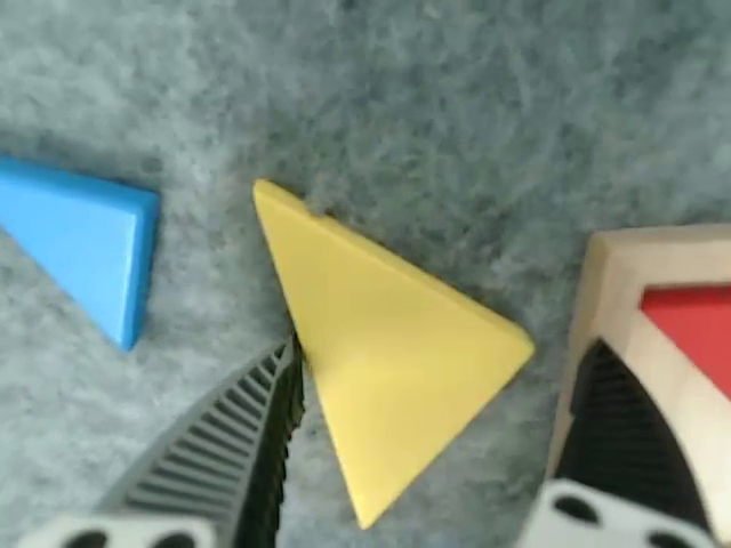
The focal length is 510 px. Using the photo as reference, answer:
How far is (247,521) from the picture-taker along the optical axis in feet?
0.258

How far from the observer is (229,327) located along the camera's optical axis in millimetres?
111

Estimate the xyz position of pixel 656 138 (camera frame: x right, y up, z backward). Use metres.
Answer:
(0.053, 0.025, -0.093)

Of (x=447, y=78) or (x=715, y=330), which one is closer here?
(x=447, y=78)

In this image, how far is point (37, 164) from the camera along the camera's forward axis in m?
0.095

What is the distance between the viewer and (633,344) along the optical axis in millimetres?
117

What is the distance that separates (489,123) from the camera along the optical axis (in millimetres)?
91

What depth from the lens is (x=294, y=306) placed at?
108 mm

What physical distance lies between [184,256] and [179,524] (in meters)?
0.050

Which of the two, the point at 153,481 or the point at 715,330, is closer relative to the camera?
the point at 153,481

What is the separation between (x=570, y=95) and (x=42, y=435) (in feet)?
0.446

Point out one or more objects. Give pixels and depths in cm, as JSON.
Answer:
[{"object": "yellow triangle", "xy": [388, 365], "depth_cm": 11.3}, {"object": "light blue triangle", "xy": [86, 234], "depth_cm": 9.7}]

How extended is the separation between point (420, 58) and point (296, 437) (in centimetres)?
9.0

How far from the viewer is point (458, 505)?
13.9 cm

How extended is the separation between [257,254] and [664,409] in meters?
0.106

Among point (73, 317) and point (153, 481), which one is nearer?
point (153, 481)

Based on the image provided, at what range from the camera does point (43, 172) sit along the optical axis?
0.095 meters

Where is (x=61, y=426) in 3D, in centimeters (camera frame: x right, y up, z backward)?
(-7.1, -3.6, -12.2)
